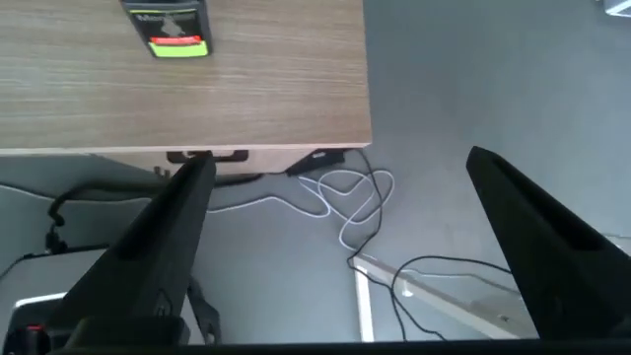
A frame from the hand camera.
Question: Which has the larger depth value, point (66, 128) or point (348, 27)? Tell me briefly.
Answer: Farther: point (348, 27)

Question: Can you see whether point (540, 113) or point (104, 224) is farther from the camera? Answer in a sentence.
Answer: It would be point (540, 113).

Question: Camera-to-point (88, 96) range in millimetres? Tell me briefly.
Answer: Maybe 320 millimeters.

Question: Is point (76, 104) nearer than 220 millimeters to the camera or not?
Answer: Nope

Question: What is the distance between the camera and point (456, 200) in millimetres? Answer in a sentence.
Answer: Its depth is about 1275 millimeters.

